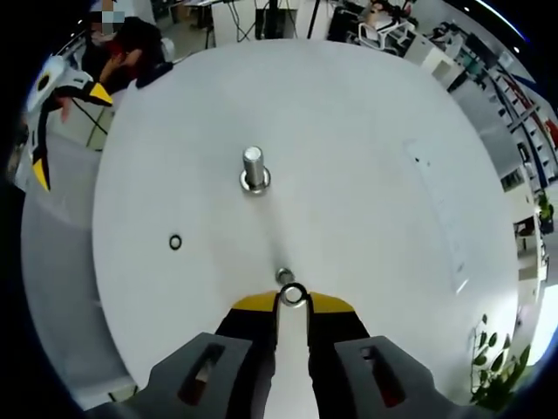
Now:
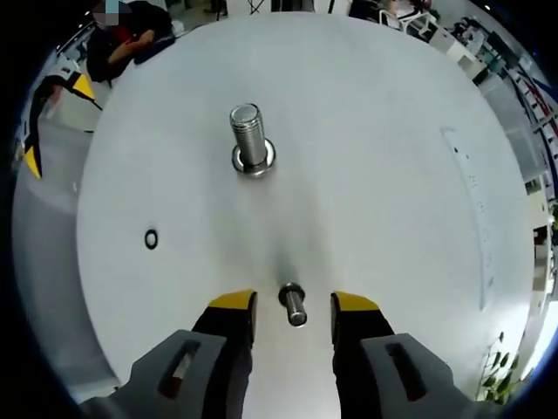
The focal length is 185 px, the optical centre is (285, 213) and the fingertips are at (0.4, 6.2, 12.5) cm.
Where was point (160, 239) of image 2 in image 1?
[183, 243]
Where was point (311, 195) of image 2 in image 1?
[298, 206]
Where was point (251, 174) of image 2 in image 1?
[253, 191]
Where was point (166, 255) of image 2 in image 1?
[188, 258]
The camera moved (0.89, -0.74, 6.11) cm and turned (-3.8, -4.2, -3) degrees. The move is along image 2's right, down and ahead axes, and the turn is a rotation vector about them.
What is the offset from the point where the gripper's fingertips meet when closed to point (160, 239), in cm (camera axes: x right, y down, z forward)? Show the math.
Same point in image 1: (183, 243)
Lens distortion: too large to triangulate
Depth ≈ 14.4 cm
Right of the camera ≈ -11.8 cm
Down from the camera ≈ 2.4 cm
Offset = (right, down, depth) - fingertips = (-11.8, 2.4, 14.4) - (0.4, 6.2, 12.5) = (-12.2, -3.8, 1.9) cm
Between the fingers? no
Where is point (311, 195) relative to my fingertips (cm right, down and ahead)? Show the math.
Same point in image 1: (298, 206)
Lens distortion: small
Corrected for the turn = (298, 206) rotated by (3.8, 4.2, 3) degrees = (312, 195)
Shift in x = 312 - 311 = 1 px, too small to triangulate
Depth ≈ 15.6 cm
Right of the camera = (x - centre x) * depth / focal length = (311 - 285) * 15.6 / 185 = 2.2 cm
Down from the camera = (y - centre y) * depth / focal length = (195 - 213) * 15.6 / 185 = -1.5 cm
Offset = (right, down, depth) - fingertips = (2.2, -1.5, 15.6) - (0.4, 6.2, 12.5) = (1.8, -7.7, 3.1) cm
Between the fingers? no
